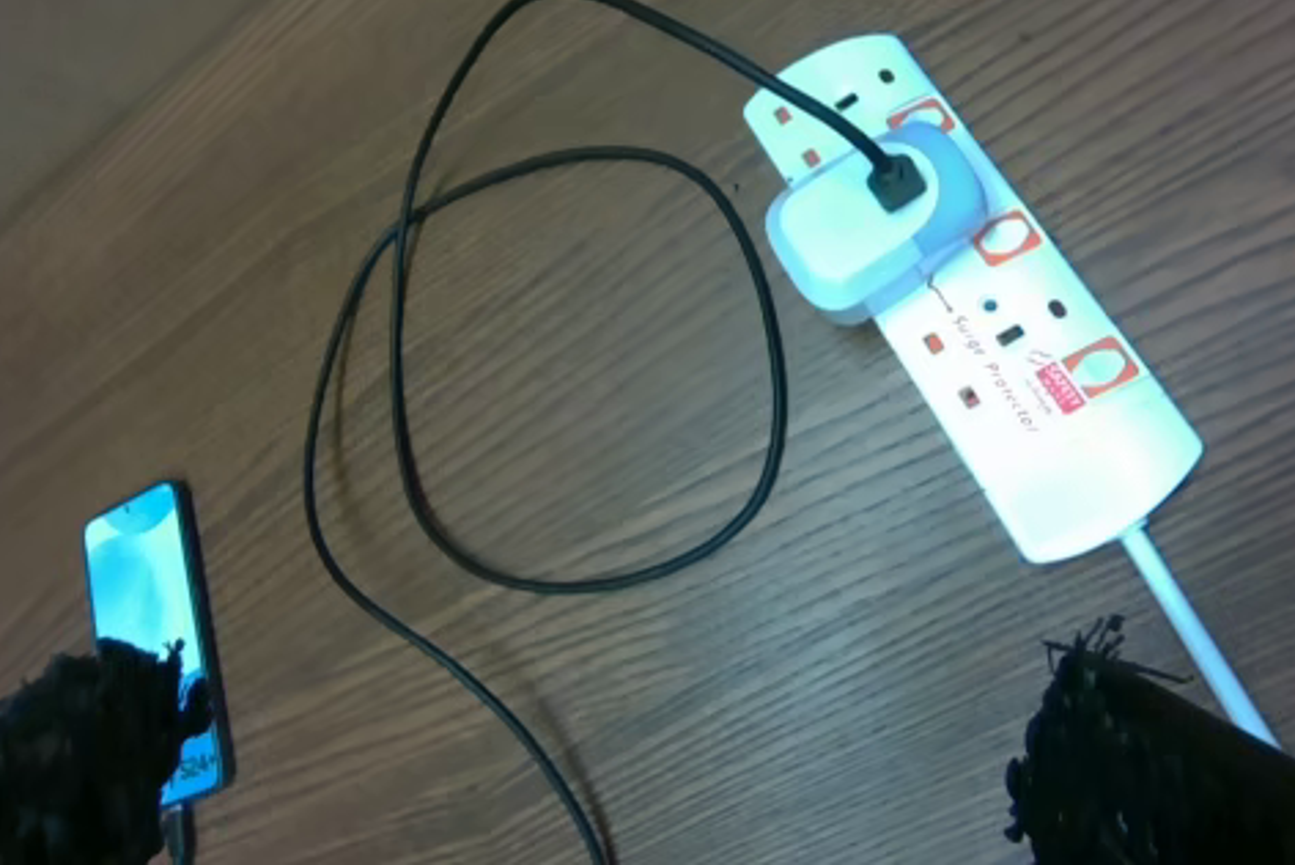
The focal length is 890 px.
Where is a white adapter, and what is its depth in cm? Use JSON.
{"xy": [1076, 440], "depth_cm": 28.6}
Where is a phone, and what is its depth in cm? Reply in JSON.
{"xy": [144, 553], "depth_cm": 46.9}
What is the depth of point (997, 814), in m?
0.298
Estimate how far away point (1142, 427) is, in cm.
28.0
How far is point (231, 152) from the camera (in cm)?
51.2
